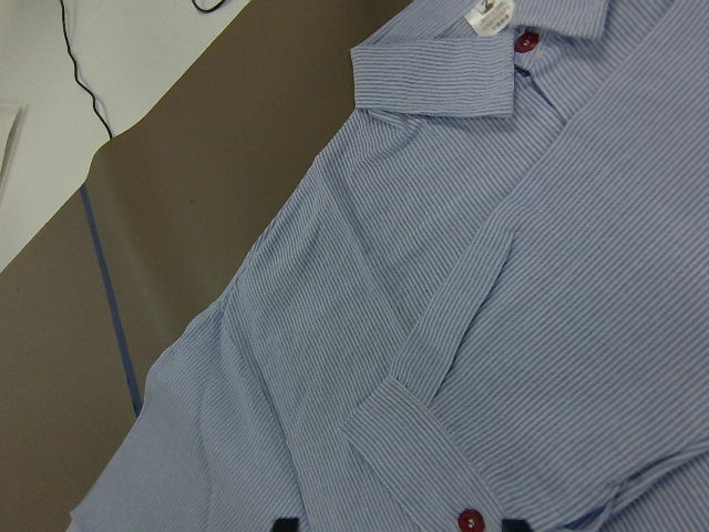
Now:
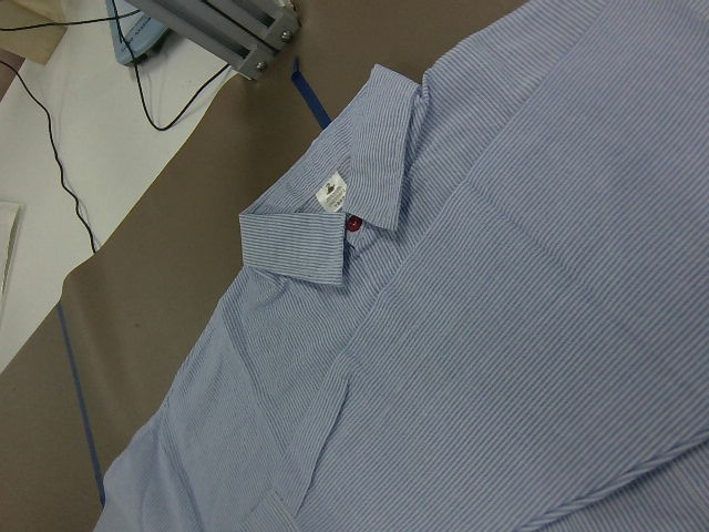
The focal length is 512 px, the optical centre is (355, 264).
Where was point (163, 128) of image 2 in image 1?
[208, 9]
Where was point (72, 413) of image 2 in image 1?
[97, 309]
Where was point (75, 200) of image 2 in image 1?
[92, 96]
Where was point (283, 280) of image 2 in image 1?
[414, 123]
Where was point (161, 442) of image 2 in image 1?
[225, 332]
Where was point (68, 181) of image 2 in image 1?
[82, 76]
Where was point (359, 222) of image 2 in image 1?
[534, 40]
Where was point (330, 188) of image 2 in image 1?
[488, 6]
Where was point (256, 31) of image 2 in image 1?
out of view
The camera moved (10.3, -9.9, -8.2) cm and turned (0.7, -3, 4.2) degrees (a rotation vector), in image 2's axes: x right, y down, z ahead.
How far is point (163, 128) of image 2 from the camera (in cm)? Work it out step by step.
In image 1: (208, 9)
Lens distortion: small
With the camera's turn undone = (208, 9) rotated by (-0.7, 3, -4.2) degrees = (220, 31)
Disparity in y = 31 - 128 = -97 px
Pixels from centre = 31 - 264 = -233 px
Depth = (focal length * move down - pixels from centre * move ahead) / disparity = (512 * (-9.9) - (-233) * (-8.2)) / (-97) = (-5068.8 - 1910.6) / (-97) = -6979.4 / (-97) = 72.0 cm
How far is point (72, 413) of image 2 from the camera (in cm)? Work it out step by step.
In image 1: (97, 309)
Lens distortion: small
With the camera's turn undone = (97, 309) rotated by (-0.7, 3, -4.2) degrees = (134, 332)
Disparity in y = 332 - 413 = -81 px
Pixels from centre = 332 - 264 = 68 px
Depth = (focal length * move down - pixels from centre * move ahead) / disparity = (512 * (-9.9) - 68 * (-8.2)) / (-81) = (-5068.8 - (-557.6)) / (-81) = -4511.2 / (-81) = 55.7 cm
